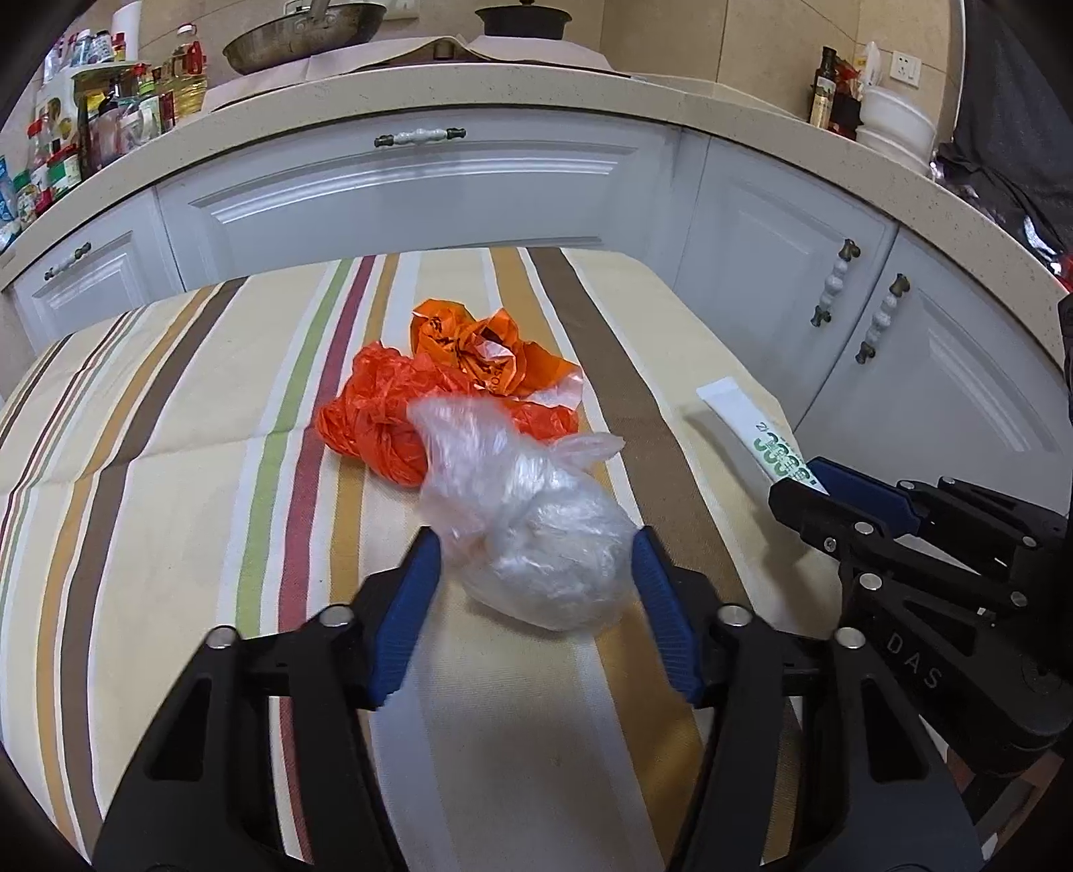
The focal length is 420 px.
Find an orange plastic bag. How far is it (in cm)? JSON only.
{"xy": [489, 349], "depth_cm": 16.3}
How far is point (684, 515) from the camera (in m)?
0.159
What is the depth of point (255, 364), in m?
0.207
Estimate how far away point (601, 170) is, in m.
0.548
